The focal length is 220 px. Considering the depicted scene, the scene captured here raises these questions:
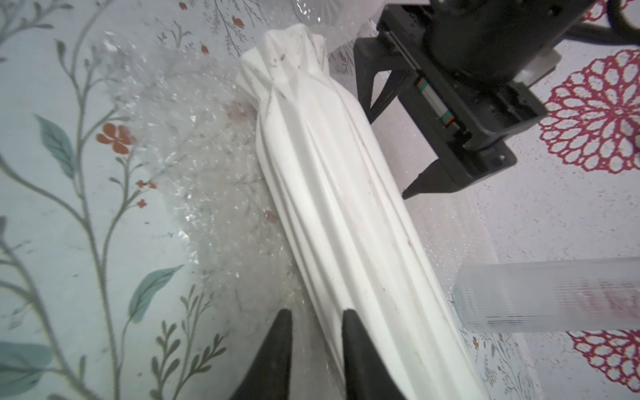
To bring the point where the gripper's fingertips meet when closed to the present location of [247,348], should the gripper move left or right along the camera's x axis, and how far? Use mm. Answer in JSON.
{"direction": "left", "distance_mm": 41}

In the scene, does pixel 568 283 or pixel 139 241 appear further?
pixel 568 283

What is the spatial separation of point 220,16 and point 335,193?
0.194 metres

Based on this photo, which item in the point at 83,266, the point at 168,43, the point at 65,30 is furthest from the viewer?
the point at 168,43

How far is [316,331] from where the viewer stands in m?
0.162

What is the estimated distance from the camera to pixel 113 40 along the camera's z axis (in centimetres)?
13.4

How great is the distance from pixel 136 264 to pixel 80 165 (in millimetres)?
51

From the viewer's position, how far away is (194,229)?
0.428 feet

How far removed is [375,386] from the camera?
58 mm

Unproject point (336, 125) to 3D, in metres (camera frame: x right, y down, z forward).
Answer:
(0.011, -0.038, 0.129)

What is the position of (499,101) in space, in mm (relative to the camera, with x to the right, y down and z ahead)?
(104, -50, 127)

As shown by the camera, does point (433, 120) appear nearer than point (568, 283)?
Yes

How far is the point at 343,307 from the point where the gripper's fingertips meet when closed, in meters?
0.027

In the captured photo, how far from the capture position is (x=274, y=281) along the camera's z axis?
0.154m

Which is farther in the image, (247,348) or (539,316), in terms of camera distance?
(539,316)

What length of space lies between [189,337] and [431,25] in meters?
0.209

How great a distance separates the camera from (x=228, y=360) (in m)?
0.121

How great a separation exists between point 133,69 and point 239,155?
7.7 centimetres

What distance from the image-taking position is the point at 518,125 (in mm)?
124

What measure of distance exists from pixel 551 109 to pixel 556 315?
1.394ft

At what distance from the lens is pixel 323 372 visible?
0.509 feet

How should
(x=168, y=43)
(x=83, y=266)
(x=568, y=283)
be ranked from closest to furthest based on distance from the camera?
1. (x=83, y=266)
2. (x=168, y=43)
3. (x=568, y=283)

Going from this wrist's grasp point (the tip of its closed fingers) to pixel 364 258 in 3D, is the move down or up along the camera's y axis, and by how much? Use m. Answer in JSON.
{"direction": "up", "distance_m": 0.021}

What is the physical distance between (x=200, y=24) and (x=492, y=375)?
21.40 inches

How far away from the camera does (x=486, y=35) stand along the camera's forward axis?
111 millimetres

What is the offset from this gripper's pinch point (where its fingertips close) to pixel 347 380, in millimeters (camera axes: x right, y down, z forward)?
(11, 12, -13)

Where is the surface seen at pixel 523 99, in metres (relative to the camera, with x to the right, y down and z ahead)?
(0.120, -0.053, 0.130)
